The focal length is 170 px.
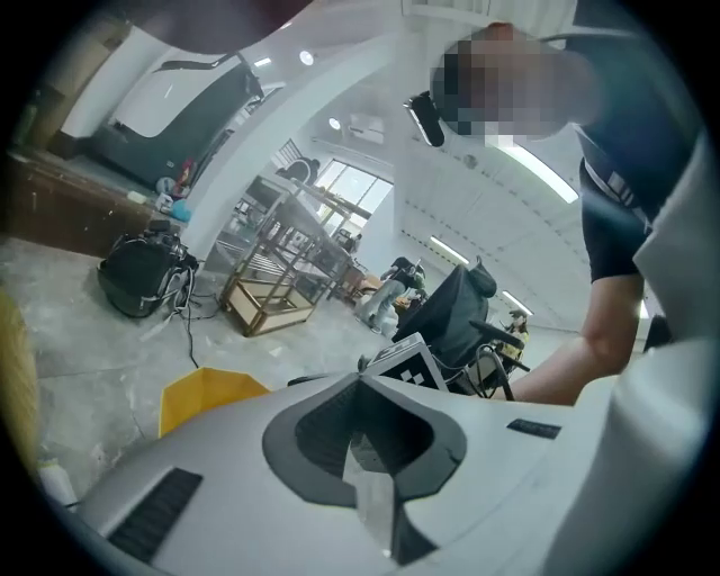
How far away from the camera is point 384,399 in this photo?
80mm

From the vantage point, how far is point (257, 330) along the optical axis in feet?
2.557

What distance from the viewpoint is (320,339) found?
1316mm

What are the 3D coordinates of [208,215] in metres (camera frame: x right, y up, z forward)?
(-0.824, 0.397, 0.700)

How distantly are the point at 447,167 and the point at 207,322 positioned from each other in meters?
3.325

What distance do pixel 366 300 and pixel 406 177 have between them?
247.9cm

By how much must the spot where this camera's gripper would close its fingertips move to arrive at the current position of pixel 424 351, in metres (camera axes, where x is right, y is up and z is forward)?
(0.048, -0.003, 0.030)

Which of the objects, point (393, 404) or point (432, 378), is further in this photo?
point (432, 378)

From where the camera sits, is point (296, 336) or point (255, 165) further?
point (296, 336)

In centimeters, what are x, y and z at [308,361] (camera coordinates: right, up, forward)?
(-31.1, -44.2, 95.2)

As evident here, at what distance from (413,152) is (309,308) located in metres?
2.895

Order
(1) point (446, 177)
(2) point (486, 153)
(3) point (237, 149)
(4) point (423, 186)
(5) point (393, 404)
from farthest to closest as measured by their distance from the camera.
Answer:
(4) point (423, 186)
(1) point (446, 177)
(2) point (486, 153)
(3) point (237, 149)
(5) point (393, 404)

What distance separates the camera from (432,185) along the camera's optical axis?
108.01 inches

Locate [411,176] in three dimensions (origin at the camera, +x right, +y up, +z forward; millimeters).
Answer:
(973, 2166, 2862)

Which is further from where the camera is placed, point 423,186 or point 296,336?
point 423,186

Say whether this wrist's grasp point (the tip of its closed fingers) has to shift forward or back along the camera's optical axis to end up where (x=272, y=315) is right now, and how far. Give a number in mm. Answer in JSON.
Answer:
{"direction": "forward", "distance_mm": 708}

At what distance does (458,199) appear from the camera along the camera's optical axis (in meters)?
2.666

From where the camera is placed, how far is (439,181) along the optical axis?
2573mm

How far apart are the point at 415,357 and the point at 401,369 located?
17 mm

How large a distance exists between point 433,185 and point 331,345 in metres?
3.187

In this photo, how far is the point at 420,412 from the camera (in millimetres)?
61

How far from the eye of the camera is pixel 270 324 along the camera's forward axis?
2.849ft

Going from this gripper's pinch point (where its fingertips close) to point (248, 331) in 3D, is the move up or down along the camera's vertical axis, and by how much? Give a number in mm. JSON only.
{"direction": "down", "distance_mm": 166}

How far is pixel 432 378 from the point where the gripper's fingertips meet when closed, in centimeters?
6.5

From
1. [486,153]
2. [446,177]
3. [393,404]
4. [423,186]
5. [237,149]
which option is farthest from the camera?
[423,186]

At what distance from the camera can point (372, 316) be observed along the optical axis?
2895 millimetres
